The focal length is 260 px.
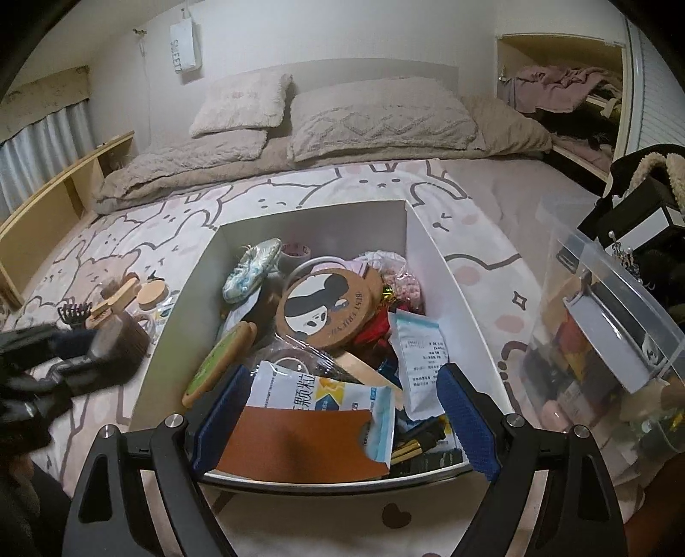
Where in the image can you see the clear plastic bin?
(608, 325)

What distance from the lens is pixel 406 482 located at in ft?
0.394

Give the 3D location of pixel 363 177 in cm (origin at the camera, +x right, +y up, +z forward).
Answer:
(5.0, 32.0, 66.6)

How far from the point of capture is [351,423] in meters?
0.148

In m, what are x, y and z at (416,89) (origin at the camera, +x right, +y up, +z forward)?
(0.276, 0.792, 0.762)

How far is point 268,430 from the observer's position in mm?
137

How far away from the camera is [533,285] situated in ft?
1.103

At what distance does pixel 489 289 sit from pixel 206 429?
0.383 metres

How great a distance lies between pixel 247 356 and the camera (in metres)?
0.195

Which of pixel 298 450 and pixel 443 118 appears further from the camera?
pixel 443 118

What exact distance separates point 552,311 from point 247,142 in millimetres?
971

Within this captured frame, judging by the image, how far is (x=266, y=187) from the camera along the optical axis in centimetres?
68.5

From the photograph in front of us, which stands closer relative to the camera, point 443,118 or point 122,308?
point 122,308

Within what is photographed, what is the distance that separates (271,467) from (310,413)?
41mm

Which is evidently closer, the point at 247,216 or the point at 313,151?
the point at 247,216

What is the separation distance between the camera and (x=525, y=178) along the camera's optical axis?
24.58 inches

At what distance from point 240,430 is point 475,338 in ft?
0.549

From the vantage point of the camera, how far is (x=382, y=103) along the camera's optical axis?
74.3 cm
